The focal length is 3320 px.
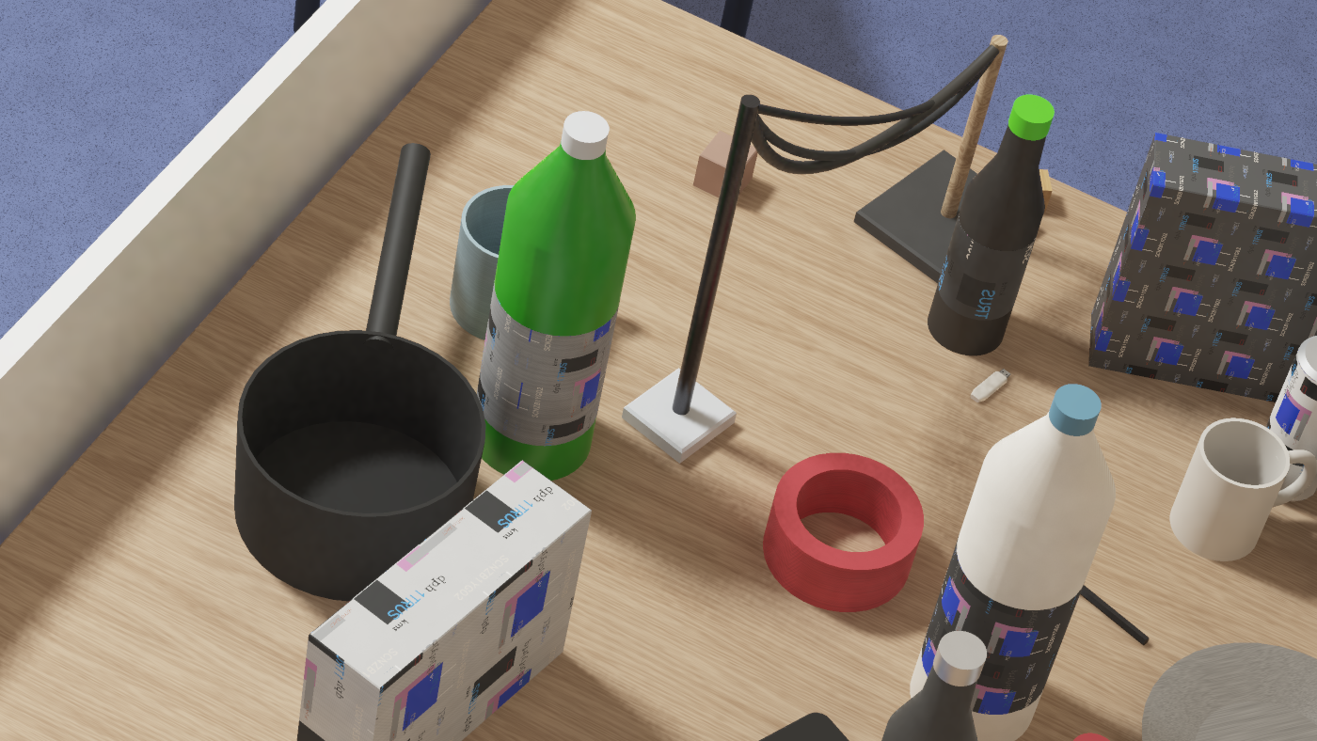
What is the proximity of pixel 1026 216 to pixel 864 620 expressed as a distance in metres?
0.327

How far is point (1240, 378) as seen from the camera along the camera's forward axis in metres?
2.532

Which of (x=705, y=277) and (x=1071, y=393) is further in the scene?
(x=705, y=277)

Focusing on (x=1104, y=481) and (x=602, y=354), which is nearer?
(x=1104, y=481)

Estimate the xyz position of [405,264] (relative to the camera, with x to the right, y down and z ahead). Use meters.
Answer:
(-0.180, -0.075, 2.369)

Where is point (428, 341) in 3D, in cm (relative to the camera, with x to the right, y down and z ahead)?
(-17.0, -2.1, 246.1)

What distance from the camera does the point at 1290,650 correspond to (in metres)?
2.357

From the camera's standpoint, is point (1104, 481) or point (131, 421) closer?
point (1104, 481)

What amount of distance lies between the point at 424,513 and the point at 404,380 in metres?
0.150

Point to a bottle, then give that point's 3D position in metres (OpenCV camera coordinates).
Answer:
(993, 237), at (0.246, -0.098, 2.440)

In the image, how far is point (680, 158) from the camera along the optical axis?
8.640 ft

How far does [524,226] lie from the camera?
2.219 metres

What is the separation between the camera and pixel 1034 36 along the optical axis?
4.034 meters

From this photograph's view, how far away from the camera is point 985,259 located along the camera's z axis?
2.457 m

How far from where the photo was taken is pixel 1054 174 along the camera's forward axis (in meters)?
3.872

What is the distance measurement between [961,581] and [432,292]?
521 millimetres

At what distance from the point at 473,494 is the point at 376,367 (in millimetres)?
122

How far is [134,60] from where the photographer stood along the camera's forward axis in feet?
12.386
